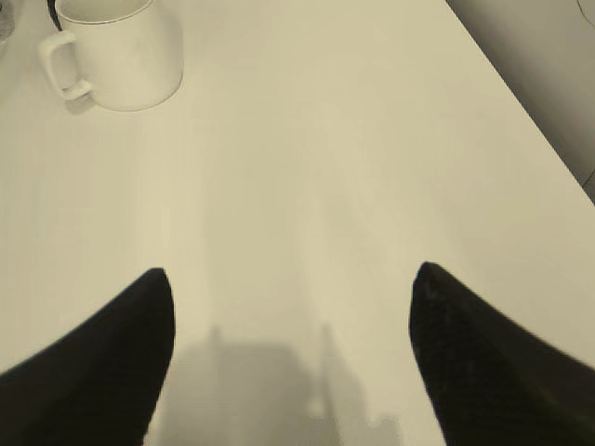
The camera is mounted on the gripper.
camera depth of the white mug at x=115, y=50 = 35.8 cm
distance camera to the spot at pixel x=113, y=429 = 8.5 cm
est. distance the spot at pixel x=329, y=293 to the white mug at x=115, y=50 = 24.9 cm
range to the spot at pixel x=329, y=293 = 29.6 cm
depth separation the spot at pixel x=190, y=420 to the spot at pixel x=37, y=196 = 9.4 cm
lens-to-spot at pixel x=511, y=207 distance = 33.2 cm
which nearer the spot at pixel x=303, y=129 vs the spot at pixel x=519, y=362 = the spot at pixel x=519, y=362
